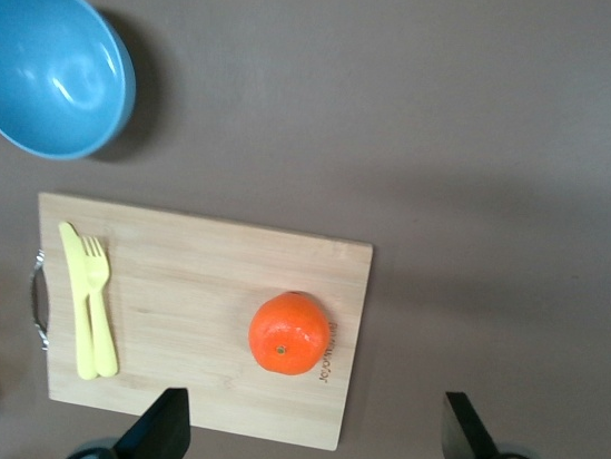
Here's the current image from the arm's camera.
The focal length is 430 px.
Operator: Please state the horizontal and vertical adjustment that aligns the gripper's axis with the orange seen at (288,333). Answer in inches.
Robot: Left 1.5 inches, down 1.2 inches.
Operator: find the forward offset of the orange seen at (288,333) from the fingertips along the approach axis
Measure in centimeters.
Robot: 21.8 centimeters.
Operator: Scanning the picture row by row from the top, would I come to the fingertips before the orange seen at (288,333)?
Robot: No.
